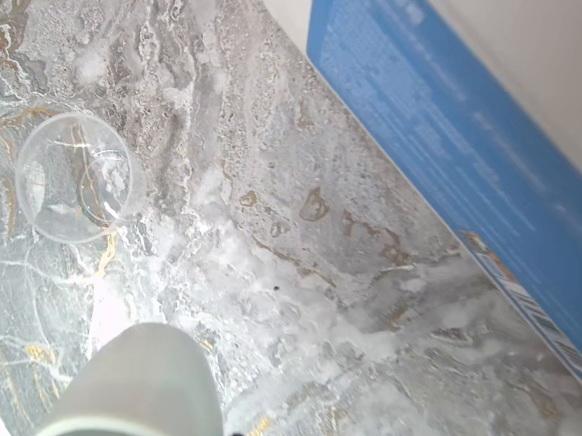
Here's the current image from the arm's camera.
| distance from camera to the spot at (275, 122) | 8.2 in. |
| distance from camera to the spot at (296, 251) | 8.2 in. |
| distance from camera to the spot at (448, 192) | 6.6 in. |
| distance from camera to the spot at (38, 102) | 7.8 in. |
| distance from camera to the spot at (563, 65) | 3.2 in. |
